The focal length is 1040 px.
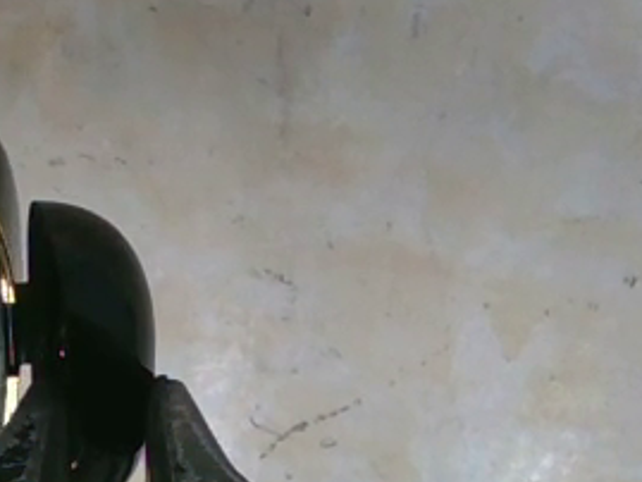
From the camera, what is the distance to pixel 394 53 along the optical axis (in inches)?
7.65

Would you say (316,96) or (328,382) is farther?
(328,382)

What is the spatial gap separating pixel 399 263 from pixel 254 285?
0.03 m

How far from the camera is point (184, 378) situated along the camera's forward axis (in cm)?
24.4

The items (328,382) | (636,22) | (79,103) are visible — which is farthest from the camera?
(328,382)

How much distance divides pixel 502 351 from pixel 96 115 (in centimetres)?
9.8

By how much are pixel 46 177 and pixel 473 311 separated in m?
0.10

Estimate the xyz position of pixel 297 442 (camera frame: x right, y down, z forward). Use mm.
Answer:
(-6, 48, 249)

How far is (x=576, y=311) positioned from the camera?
8.57 inches

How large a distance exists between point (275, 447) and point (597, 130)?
0.352 ft

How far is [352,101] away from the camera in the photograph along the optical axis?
0.20 m

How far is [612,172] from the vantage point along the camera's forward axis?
0.20m

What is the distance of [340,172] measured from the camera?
0.21 m

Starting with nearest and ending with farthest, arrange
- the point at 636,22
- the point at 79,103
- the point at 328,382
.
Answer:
the point at 636,22
the point at 79,103
the point at 328,382

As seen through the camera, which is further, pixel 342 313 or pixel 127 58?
pixel 342 313

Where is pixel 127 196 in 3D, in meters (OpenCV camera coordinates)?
(-0.042, -0.009, 0.219)

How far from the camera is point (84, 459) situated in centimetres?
13.2

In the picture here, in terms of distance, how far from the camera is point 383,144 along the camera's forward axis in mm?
205

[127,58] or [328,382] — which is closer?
[127,58]

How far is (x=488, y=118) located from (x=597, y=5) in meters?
0.03

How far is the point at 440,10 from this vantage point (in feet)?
0.62

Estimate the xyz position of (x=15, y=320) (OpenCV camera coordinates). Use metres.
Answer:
(-0.042, 0.011, 0.137)

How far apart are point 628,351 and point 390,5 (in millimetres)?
87
